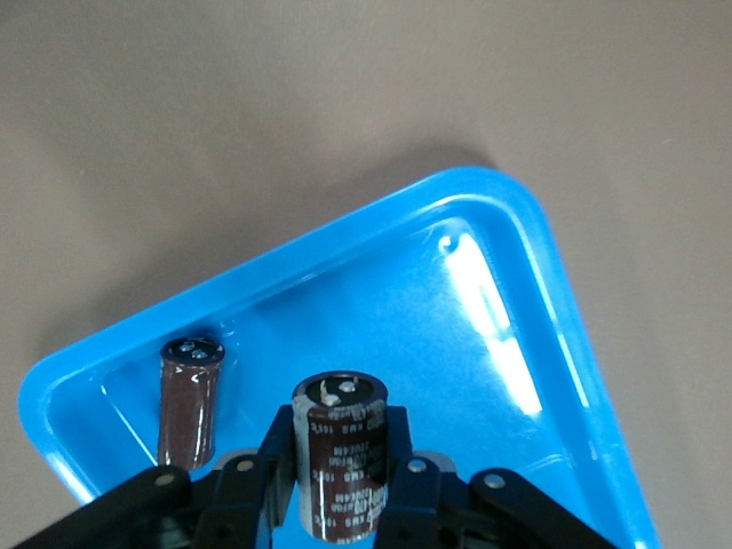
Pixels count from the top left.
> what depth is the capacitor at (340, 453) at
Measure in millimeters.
127 millimeters
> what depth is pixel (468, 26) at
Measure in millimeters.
189 millimeters
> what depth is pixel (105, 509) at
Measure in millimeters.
98 millimeters
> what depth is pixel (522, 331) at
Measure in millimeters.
225 millimeters
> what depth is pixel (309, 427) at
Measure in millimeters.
127 millimeters
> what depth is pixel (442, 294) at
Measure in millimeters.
221 millimeters
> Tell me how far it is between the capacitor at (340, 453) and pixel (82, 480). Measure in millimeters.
172 millimeters
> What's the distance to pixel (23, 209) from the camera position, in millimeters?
211 millimeters
